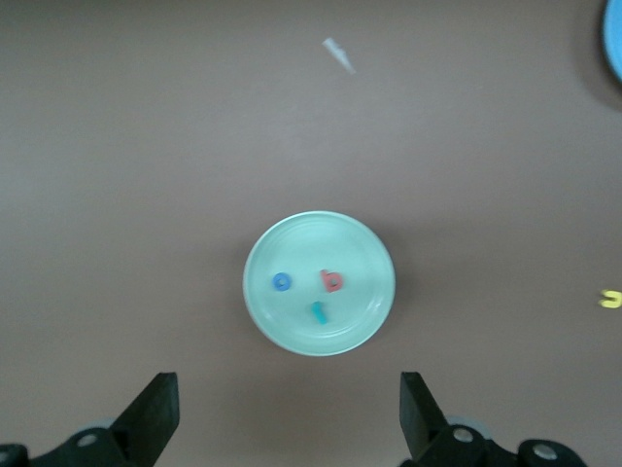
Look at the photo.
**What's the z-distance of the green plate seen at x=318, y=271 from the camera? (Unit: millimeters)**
514 millimeters.

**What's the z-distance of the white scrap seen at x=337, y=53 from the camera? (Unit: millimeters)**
471 millimeters.

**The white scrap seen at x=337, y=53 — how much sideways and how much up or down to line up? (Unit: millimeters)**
Right 39 millimeters, then up 266 millimeters.

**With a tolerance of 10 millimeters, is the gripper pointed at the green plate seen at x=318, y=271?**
No.

